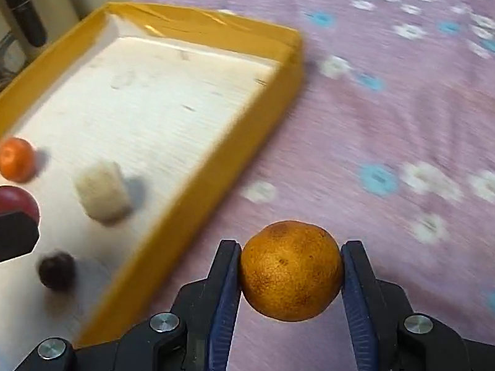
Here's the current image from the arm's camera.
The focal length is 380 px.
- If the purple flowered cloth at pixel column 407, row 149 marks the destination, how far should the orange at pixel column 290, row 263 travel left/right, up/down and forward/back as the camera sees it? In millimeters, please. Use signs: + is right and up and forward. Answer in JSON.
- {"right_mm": 76, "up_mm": 33, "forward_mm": 131}
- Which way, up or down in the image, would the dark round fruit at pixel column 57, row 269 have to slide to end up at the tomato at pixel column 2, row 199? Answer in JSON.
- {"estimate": "up"}
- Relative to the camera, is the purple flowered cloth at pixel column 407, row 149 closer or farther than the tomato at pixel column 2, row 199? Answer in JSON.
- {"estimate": "farther"}
